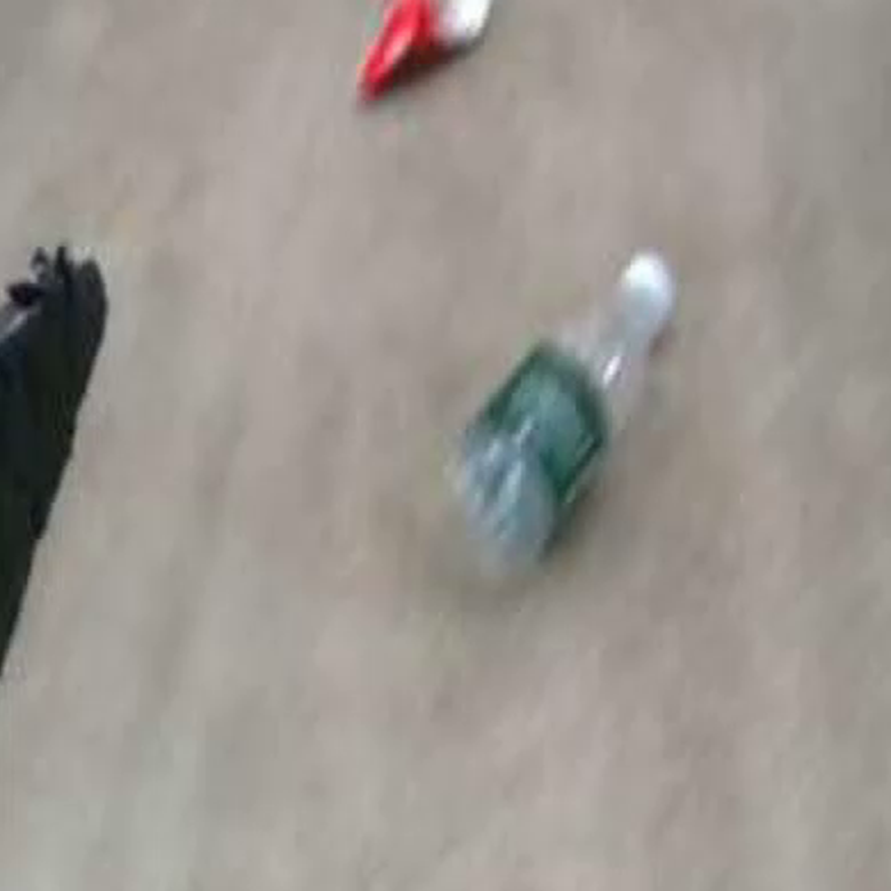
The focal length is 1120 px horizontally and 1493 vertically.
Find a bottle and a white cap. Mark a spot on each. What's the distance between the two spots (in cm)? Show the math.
Bottle: pixel (531, 453), depth ≈ 55.7 cm
White cap: pixel (645, 286), depth ≈ 64.6 cm
Difference in the image plane ≈ 9.6 cm
Depth difference = 64.6 - 55.7 = 8.9 cm
Total distance = sqrt(difference in the image plane^2 + depth difference^2) = sqrt(9.6^2 + 8.9^2) = 13.1 cm
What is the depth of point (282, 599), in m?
0.61
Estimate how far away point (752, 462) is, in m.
0.60
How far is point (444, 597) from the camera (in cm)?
59.2
